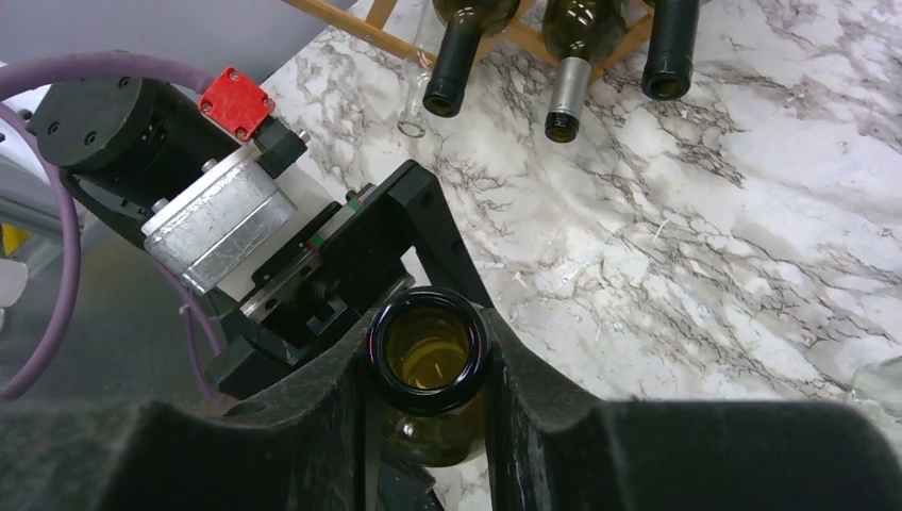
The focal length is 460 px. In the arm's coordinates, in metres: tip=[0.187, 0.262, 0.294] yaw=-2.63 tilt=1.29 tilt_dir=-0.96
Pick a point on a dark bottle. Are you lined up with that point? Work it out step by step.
Dark bottle: at (671, 45)
Where the gripper would land, going straight down: (437, 317)
Error right in the image ≈ 0.113 m
Error up in the image ≈ 0.196 m
Image right, in the arm's axes = (cos(yaw), sin(yaw)) = (cos(-2.63), sin(-2.63)) = (-0.872, -0.490)
Image up, in the arm's axes = (-sin(yaw), cos(yaw)) = (0.490, -0.872)
Move = error right · image right + error up · image up = 0.113 · (-0.872, -0.490) + 0.196 · (0.490, -0.872) = (-0.002, -0.226) m
Goal = tip + move = (0.187, 0.262) + (-0.002, -0.226) = (0.185, 0.036) m
Length of the move = √((-0.002)² + (-0.226)²) = 0.226 m
Lined up (within 0.02 m)? 0.226 ≥ 0.02, so no
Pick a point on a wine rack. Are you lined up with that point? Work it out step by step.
Wine rack: at (365, 29)
Where the gripper would land, going straight down: (437, 317)
Error right in the image ≈ -0.148 m
Error up in the image ≈ 0.371 m
Image right, in the arm's axes = (cos(yaw), sin(yaw)) = (cos(-2.63), sin(-2.63)) = (-0.872, -0.490)
Image up, in the arm's axes = (-sin(yaw), cos(yaw)) = (0.490, -0.872)
Move = error right · image right + error up · image up = -0.148 · (-0.872, -0.490) + 0.371 · (0.490, -0.872) = (0.311, -0.251) m
Goal = tip + move = (0.187, 0.262) + (0.311, -0.251) = (0.498, 0.011) m
Length of the move = √(0.311² + (-0.251)²) = 0.400 m
Lined up (within 0.02 m)? 0.400 ≥ 0.02, so no
